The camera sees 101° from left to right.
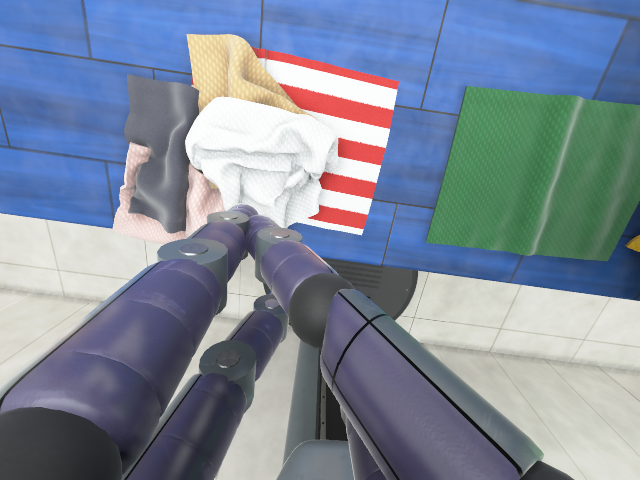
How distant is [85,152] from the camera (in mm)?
389

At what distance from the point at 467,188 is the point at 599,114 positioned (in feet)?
0.597

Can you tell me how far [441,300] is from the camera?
1319 mm

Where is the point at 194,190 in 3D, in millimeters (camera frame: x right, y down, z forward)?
(-177, -70, 374)

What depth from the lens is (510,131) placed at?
14.24 inches

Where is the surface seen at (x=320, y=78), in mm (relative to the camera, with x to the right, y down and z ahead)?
(1, -212, 347)

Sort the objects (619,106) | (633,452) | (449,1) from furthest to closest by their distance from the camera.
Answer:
(633,452) → (619,106) → (449,1)

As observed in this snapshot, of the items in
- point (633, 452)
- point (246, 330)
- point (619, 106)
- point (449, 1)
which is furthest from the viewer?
point (633, 452)

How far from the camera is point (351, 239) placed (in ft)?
1.402

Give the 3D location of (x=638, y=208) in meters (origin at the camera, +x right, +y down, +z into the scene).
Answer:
(0.478, -0.047, 0.398)

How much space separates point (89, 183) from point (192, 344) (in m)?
0.484

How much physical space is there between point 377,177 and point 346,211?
6.8cm

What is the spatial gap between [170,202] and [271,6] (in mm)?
282

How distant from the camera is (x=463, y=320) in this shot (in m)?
1.358

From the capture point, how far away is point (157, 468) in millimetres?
67

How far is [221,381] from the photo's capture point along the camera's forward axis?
0.092 m

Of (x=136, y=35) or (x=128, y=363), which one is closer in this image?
(x=128, y=363)

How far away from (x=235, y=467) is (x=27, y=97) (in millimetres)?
977

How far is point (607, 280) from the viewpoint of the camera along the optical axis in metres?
0.442

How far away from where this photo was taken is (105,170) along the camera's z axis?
39.8 cm

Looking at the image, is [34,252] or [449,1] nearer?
[449,1]

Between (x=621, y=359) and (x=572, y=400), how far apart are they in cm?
53.7

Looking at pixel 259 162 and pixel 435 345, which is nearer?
pixel 259 162
